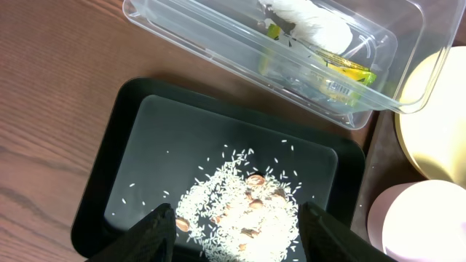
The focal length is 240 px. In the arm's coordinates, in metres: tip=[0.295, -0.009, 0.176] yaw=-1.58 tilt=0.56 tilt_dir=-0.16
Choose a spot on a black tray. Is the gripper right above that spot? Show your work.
Black tray: at (172, 126)
Where the gripper would land: (218, 175)
Error right in the image: about -0.056 m
Error up in the image: about 0.056 m
Image right, in the arm's axes = (cos(yaw), sin(yaw)) = (cos(-1.58), sin(-1.58)) = (-0.009, -1.000)
Image up, in the arm's axes = (-sin(yaw), cos(yaw)) = (1.000, -0.009)
Move = error right * image right + error up * image up = -0.056 * (-0.009, -1.000) + 0.056 * (1.000, -0.009) = (0.057, 0.055) m
Target = tip + move = (0.295, -0.009) + (0.057, 0.055) = (0.352, 0.046) m
Length of the move = sqrt(0.057^2 + 0.055^2) = 0.079 m
Lined up (within 0.02 m)? 0.079 >= 0.02, so no
